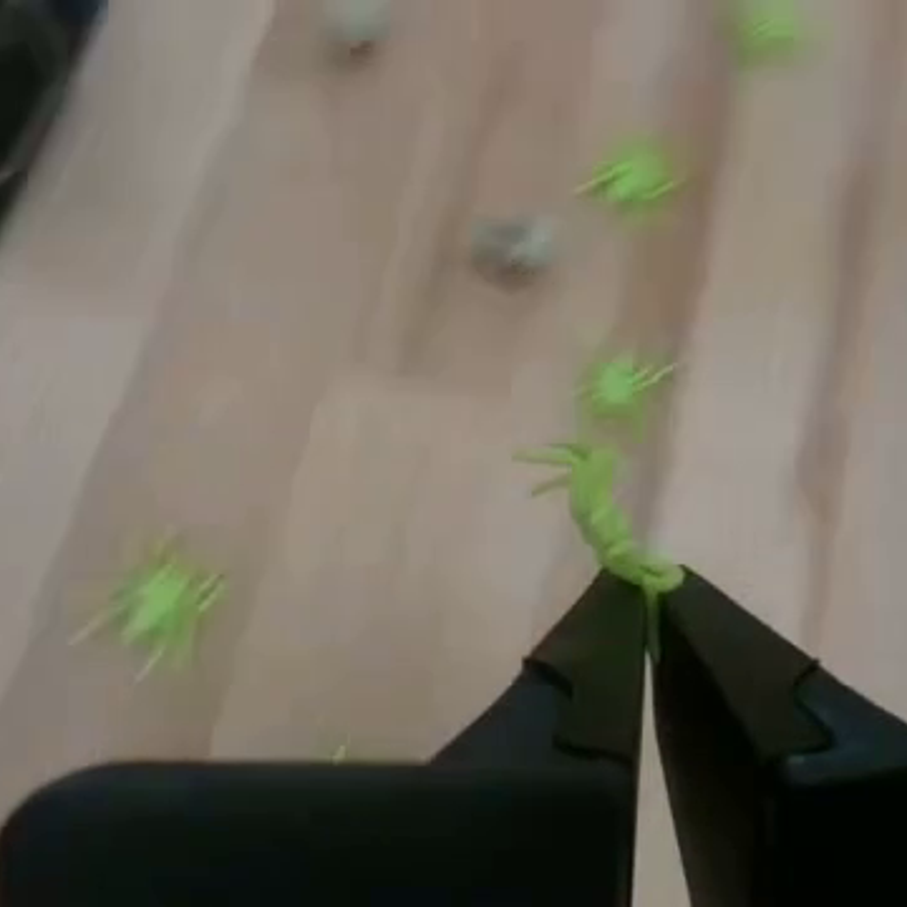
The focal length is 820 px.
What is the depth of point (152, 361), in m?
0.209
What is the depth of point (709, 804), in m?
0.074
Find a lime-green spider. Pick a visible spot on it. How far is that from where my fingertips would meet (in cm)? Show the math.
Where the fingertips would meet: pixel (637, 593), depth ≈ 10.9 cm
Lime-green spider: pixel (167, 593), depth ≈ 19.3 cm
Ahead = object depth − fingertip depth = 19.3 − 10.9 = 8.4 cm
Right of the fingertips ≈ -10.3 cm
Down from the fingertips ≈ 1.5 cm
Distance = √(ahead² + right² + down²) = √(8.4² + (-10.3)² + 1.5²) = 13.4 cm
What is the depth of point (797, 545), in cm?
21.9
